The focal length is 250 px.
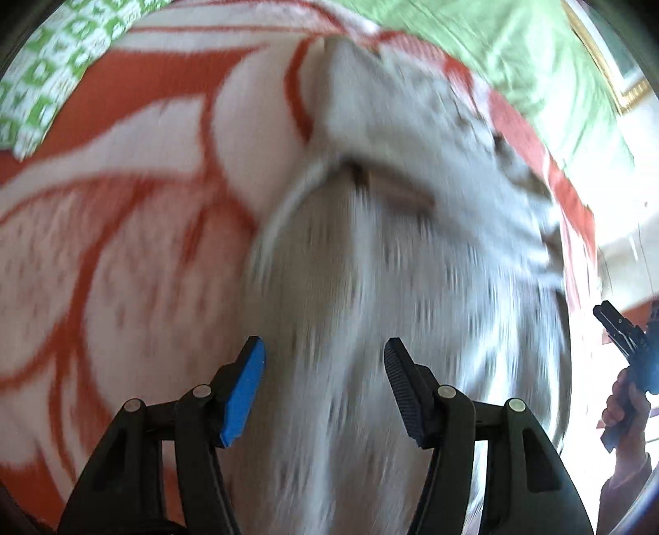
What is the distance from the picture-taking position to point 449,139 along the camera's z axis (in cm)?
25.8

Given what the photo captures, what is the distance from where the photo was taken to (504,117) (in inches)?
13.40

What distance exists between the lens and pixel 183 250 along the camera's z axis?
0.487 ft

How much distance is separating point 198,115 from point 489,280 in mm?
331

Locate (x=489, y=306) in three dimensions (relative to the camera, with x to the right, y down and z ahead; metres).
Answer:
(0.173, 0.032, 0.227)

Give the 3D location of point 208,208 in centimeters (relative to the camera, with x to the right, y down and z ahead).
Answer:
(-8.1, -4.7, 16.2)

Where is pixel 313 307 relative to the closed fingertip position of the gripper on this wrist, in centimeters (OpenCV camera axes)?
(-0.6, -1.6, 2.2)

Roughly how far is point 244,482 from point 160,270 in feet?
0.479

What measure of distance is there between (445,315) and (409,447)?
0.112 m

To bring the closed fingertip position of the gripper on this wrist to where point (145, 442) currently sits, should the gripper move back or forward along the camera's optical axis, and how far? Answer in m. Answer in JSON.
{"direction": "back", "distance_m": 0.080}

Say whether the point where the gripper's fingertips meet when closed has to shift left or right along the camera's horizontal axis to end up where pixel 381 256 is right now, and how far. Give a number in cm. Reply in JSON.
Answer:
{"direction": "right", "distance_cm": 4.1}

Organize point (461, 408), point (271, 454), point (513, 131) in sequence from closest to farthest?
point (461, 408) < point (271, 454) < point (513, 131)

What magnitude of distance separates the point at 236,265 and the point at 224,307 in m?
0.029

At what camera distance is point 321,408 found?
0.140m

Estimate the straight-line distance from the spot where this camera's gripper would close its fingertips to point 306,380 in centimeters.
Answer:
3.0

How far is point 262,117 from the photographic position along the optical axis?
0.633ft

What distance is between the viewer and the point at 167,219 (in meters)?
0.148

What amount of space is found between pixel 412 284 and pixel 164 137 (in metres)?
0.236

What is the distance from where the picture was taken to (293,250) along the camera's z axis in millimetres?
166

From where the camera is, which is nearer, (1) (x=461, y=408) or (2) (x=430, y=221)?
(1) (x=461, y=408)

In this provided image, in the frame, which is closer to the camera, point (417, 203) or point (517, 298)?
point (417, 203)

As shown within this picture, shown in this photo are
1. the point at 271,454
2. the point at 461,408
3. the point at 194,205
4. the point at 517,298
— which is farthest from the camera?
the point at 517,298

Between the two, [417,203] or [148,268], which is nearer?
[148,268]

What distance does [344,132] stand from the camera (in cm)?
19.8

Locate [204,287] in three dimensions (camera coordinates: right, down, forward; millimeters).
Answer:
(-75, 8, 148)

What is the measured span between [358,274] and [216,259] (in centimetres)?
9.3

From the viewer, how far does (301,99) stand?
208mm
